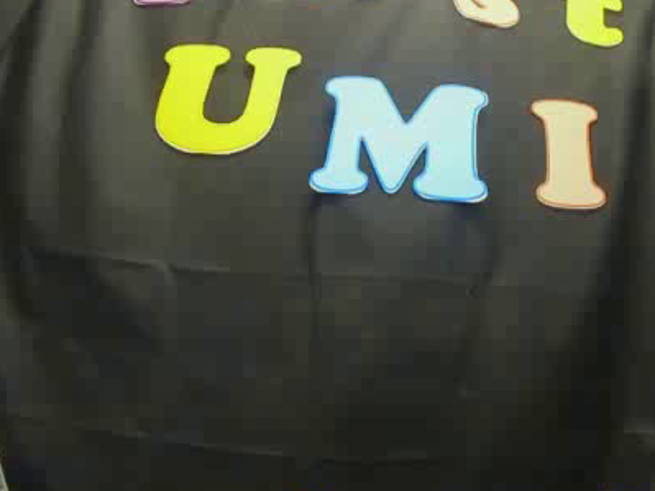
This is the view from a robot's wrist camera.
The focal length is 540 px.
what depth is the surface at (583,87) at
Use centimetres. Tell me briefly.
Close to 116.3 cm.

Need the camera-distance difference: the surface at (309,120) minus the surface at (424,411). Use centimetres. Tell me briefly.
17.4 cm.

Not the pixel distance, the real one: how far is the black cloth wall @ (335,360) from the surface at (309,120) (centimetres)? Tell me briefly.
About 57.5 cm.

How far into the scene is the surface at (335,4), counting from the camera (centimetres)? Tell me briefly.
Looks like 124.2 cm.

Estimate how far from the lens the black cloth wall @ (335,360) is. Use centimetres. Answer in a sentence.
I'd estimate 99.4 cm.

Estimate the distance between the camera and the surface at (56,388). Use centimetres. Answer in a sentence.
Its depth is about 98.8 cm.

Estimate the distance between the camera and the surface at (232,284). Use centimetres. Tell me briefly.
Around 104.2 cm.

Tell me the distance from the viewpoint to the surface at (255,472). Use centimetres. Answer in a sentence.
It's roughly 93.8 cm from the lens.

